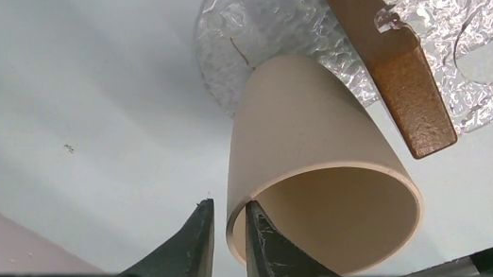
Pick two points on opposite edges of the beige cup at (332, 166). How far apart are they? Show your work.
True size ≈ 7.1 cm
Edge pixels: (231, 154), (407, 175)
Apparent size = √((407 − 231)² + (175 − 154)²) = 177 px
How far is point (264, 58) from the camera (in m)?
0.214
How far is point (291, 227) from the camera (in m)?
0.184
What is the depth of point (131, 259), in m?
0.352
